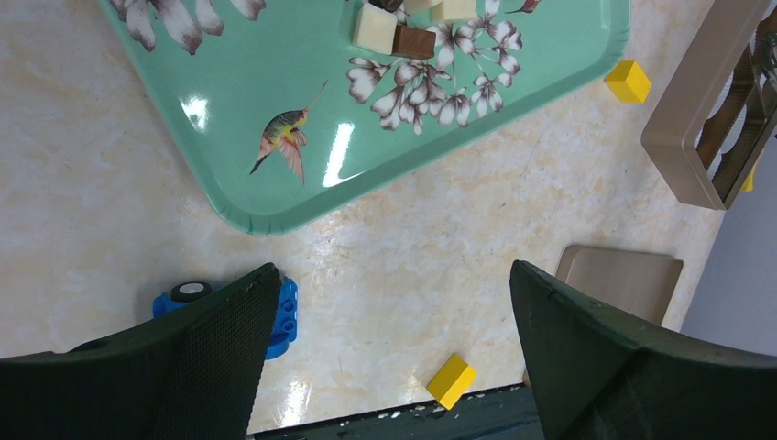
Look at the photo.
**If the tray seen at (235,61) is the target, which direction of camera turn would correct the aim, left or right?**
Left.

**Pulled directly away from the camera, would the brown chocolate cube seen at (413,40) lead the way ahead of the yellow block seen at (457,375)?**
No.

**Which side of the image centre is crowded by the tray seen at (235,61), left or right?**
Left.

